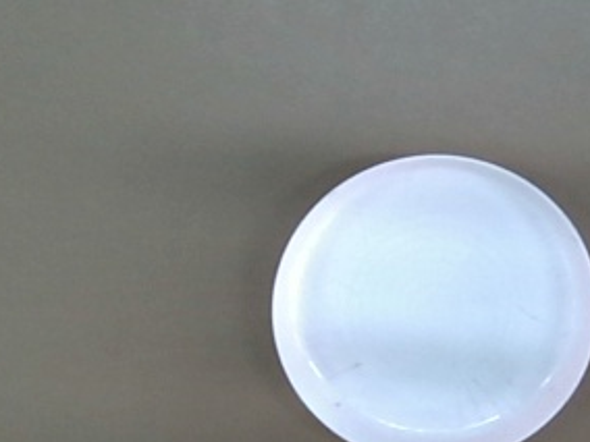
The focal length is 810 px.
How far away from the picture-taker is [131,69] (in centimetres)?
46.4

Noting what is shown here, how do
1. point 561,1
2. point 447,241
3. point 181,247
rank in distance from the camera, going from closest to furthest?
point 561,1
point 447,241
point 181,247

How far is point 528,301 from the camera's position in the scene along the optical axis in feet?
1.473

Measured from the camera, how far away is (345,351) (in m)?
0.471

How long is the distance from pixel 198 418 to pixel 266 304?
0.290 ft

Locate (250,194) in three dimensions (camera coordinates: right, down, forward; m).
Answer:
(-0.024, -0.014, 0.467)

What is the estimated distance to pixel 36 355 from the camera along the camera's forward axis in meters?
0.509

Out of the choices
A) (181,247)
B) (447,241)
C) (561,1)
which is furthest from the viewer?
(181,247)

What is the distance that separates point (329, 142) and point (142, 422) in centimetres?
21.1

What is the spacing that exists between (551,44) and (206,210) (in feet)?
0.689

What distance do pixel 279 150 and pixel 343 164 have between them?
36mm

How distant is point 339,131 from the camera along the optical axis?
45.2cm

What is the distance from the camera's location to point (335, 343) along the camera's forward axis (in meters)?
0.471

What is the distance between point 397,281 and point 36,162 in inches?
8.42

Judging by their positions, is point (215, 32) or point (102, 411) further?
point (102, 411)

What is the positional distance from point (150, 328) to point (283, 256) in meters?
0.101

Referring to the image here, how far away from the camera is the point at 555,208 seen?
1.385 feet

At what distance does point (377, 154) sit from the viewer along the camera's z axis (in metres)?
0.451

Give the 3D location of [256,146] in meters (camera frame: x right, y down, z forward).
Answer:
(-0.020, -0.040, 0.461)

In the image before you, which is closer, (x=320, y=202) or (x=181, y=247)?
(x=320, y=202)

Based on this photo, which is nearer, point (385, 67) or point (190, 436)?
point (385, 67)

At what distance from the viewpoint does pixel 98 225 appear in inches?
19.09

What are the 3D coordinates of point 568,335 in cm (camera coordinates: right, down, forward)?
(15.7, 6.5, 44.3)
